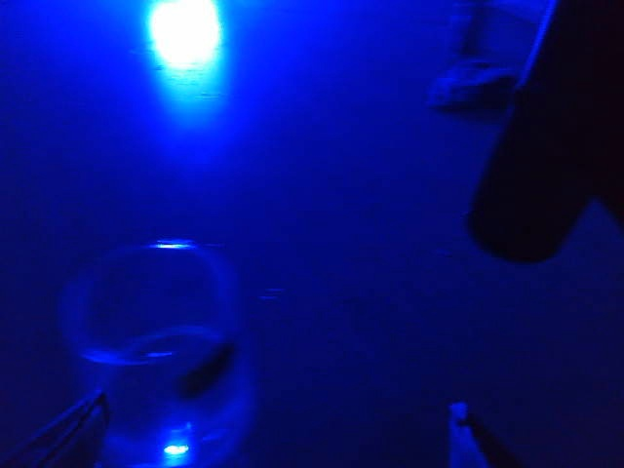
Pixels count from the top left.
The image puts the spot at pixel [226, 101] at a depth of 0.771 metres.
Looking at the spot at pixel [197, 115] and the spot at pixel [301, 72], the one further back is the spot at pixel [301, 72].
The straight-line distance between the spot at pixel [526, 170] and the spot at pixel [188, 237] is 0.392 metres.
